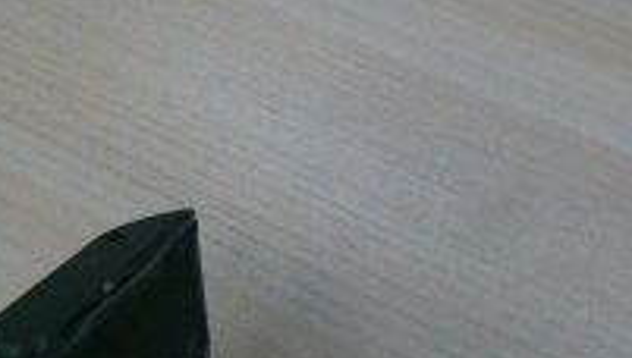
Question: Tell me how far into the scene point <369, 48> sits, measured from the camera. (Unit: centimeters) Number only.
Answer: 13.4

Question: Tell me if point <139, 211> is beyond 20 cm from the camera.
Answer: No.

Question: camera distance: point <561, 233> less than point <275, 20>?
Answer: Yes.

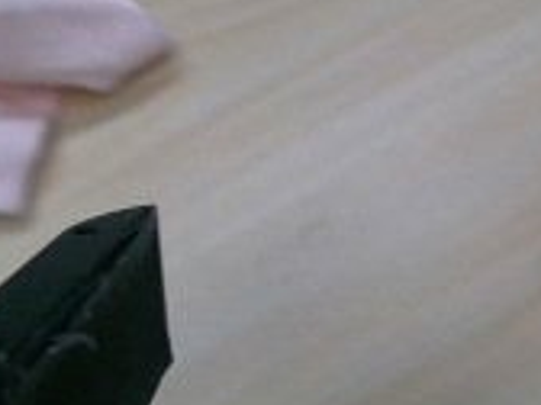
Question: Tell me how far into the scene point <433, 323> sits, measured from the camera. (Unit: centimeters) Number only.
Answer: 17.0

Question: Tell me if point <262, 43> is beyond 10 cm from the camera.
Answer: Yes.

Question: camera distance: point <136, 181> less than point <468, 368>?
Answer: No.

